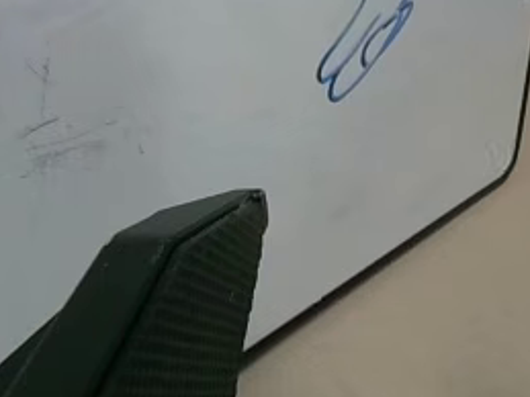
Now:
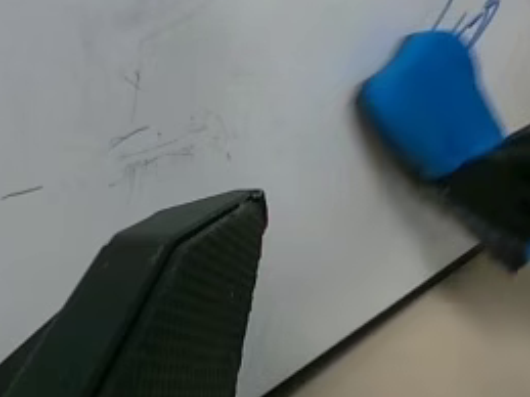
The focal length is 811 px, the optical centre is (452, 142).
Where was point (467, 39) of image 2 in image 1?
[382, 40]
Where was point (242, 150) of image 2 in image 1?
[156, 144]
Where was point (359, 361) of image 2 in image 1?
[284, 356]
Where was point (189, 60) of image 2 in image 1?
[98, 55]
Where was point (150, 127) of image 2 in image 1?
[61, 120]
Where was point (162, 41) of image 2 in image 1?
[71, 37]
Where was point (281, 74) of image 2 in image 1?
[193, 71]
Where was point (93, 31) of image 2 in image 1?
[0, 25]
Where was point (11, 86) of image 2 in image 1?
out of view
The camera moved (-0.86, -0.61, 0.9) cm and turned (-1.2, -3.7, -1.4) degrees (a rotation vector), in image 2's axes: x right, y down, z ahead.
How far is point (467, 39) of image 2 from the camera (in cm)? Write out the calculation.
In image 1: (382, 40)
Lens distortion: small
Corrected for the turn = (382, 40) rotated by (1.2, 3.7, 1.4) degrees = (437, 22)
Disparity in x = 437 - 467 = -30 px
Pixels from centre = 437 - 452 = -15 px
Depth = (focal length * move right - pixels from centre * move ahead) / disparity = (811 * (-0.86) - (-15) * 0.9) / (-30) = (-697.46 - (-13.5)) / (-30) = -683.96 / (-30) = 22.8 cm
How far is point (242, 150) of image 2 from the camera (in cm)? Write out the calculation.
In image 1: (156, 144)
Lens distortion: small
Corrected for the turn = (156, 144) rotated by (1.2, 3.7, 1.4) degrees = (214, 121)
Disparity in y = 121 - 150 = -29 px
Pixels from centre = 121 - 142 = -21 px
Depth = (focal length * move down - pixels from centre * move ahead) / disparity = (811 * (-0.61) - (-21) * 0.9) / (-29) = (-494.71 - (-18.9)) / (-29) = -475.81 / (-29) = 16.4 cm
